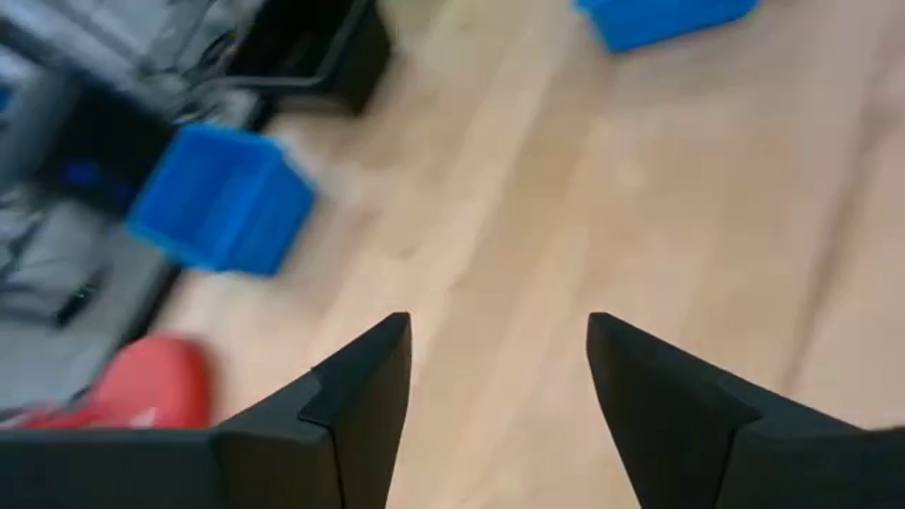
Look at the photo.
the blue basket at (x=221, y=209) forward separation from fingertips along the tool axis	14.0in.
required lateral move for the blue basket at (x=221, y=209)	Left.
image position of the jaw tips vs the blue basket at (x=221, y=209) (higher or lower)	Lower.
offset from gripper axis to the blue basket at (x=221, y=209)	9.9in to the left, 2.2in down.
